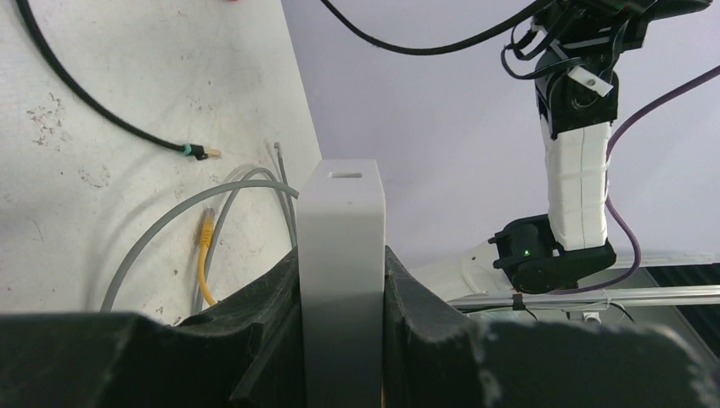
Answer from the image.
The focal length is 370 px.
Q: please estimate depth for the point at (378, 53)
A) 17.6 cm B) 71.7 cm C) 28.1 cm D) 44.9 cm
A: B
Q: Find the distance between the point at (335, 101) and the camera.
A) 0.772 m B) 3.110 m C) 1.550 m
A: A
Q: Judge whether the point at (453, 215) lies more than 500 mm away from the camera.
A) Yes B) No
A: A
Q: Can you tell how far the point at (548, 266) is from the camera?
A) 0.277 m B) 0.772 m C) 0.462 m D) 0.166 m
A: C
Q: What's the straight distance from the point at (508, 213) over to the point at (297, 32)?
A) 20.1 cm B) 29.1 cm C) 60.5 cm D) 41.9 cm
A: C
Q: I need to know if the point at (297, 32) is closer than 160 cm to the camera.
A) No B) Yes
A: B
